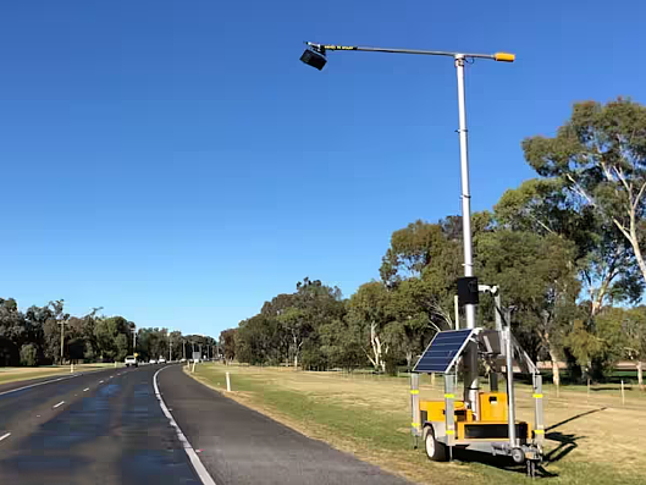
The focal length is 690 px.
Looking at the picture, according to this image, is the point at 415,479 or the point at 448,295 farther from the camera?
the point at 448,295

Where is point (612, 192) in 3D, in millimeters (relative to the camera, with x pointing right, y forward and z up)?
(19074, 47260, 3311)

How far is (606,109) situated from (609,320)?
14.1m

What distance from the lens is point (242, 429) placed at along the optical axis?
17943 mm

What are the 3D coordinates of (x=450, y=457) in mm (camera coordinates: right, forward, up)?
(2287, 12720, -3895)

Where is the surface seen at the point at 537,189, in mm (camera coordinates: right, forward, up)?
(16240, 53783, 3983)

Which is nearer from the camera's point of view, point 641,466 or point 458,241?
point 641,466

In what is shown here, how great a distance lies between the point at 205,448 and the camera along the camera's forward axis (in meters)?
13.8

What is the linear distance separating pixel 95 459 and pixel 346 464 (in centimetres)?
442

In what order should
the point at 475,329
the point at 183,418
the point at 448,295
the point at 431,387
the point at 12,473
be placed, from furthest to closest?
the point at 448,295, the point at 431,387, the point at 183,418, the point at 475,329, the point at 12,473

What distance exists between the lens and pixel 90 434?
16.1 metres

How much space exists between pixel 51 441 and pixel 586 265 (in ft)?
155

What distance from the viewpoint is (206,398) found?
3116 centimetres

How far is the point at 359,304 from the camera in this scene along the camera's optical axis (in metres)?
71.6

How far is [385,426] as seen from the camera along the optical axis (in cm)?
1919

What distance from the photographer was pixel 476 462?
1294cm

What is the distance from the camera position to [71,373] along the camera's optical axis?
71.8 m

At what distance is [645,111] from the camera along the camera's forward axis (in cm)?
4577

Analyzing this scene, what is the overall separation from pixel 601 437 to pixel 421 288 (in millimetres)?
46474

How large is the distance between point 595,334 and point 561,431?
3358 centimetres

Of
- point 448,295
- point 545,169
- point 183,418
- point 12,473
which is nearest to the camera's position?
point 12,473

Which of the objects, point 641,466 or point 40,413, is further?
point 40,413

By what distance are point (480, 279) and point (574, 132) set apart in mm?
11774
